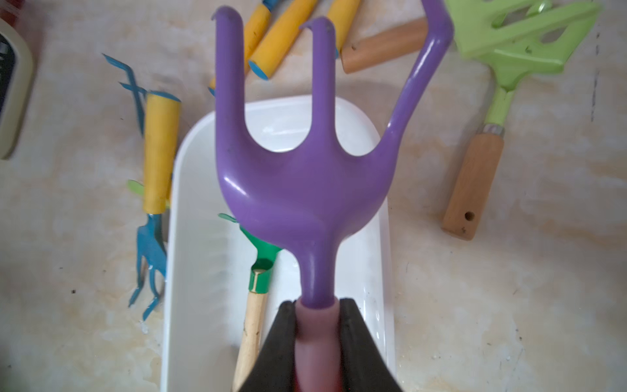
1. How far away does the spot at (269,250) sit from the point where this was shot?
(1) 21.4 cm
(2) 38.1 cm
(1)
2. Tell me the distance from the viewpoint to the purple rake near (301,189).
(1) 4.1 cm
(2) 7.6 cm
(2)
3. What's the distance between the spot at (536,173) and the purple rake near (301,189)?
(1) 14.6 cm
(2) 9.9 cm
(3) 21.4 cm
(3)
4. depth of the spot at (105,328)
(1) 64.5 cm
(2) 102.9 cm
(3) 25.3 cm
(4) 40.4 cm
(3)
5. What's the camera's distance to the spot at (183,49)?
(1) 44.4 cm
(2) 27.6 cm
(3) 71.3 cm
(2)
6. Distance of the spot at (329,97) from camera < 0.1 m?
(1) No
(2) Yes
(2)
